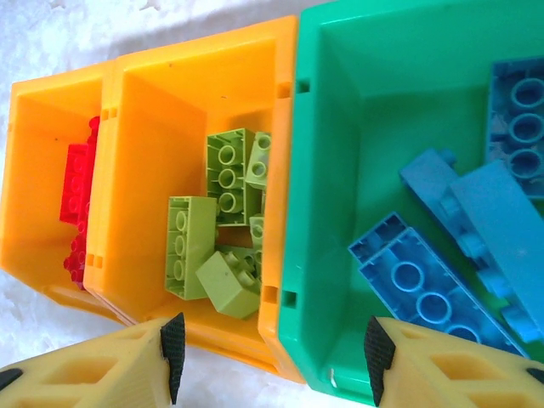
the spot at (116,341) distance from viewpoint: 7.5 centimeters
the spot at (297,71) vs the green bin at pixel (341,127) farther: the green bin at pixel (341,127)
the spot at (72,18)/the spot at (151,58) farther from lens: the spot at (72,18)
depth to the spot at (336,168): 16.4 centimeters
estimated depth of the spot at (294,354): 14.3 centimeters
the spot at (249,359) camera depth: 19.5 centimeters
